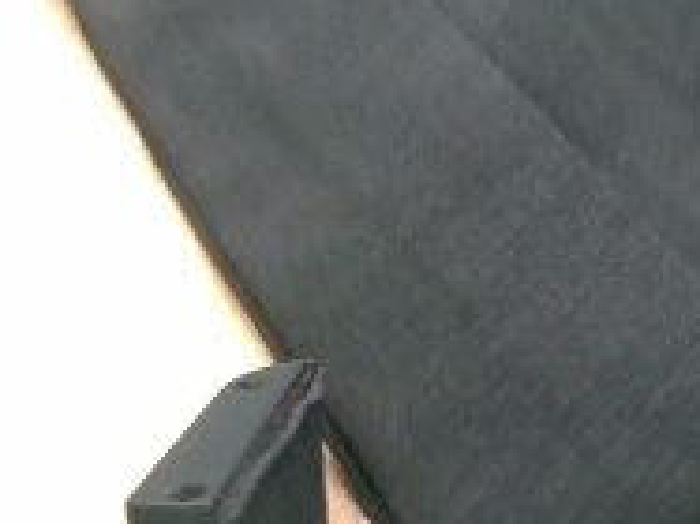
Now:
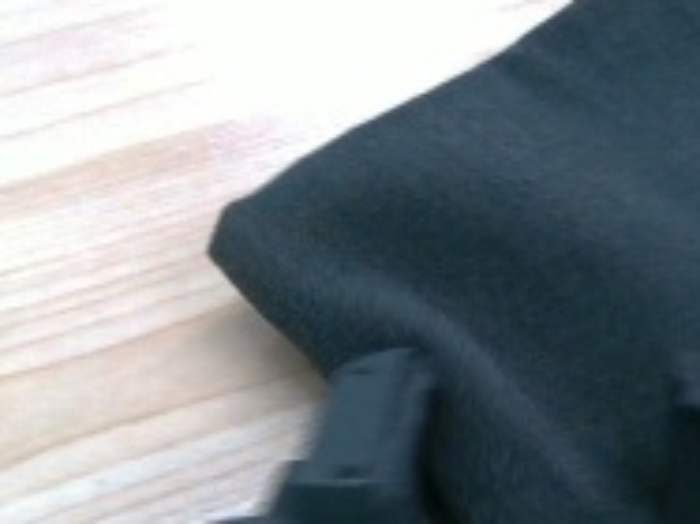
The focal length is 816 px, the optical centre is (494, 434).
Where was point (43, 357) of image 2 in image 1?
out of view
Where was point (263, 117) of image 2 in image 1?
out of view
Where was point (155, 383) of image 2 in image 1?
out of view
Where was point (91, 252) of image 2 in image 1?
out of view
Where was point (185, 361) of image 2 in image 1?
out of view
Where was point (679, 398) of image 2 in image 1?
on the gripper
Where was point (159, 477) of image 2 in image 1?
out of view
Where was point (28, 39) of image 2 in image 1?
out of view
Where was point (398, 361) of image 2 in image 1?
on the gripper
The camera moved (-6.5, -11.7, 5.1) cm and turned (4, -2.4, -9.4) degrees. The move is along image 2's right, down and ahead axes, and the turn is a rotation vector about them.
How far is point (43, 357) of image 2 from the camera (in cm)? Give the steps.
Match in image 1: out of view, so can't triangulate
Depth by eye ≈ 11.8 cm
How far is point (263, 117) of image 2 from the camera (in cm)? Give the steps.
Match in image 1: out of view, so can't triangulate
Depth by eye ≈ 14.0 cm
